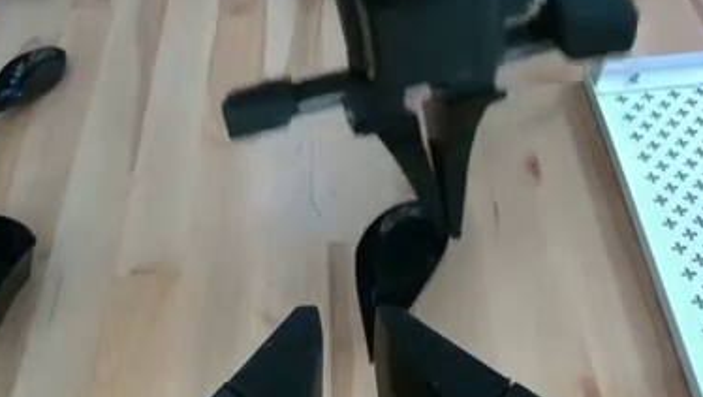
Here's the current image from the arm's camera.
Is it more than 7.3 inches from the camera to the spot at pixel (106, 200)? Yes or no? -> Yes.
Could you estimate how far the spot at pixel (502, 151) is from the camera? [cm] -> 39.4 centimeters.
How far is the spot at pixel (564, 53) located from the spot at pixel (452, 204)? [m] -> 0.083 meters.
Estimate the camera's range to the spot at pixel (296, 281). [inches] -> 13.7 inches.
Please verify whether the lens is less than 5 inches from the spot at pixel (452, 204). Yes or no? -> No.
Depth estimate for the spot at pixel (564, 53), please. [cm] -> 27.3 centimeters.
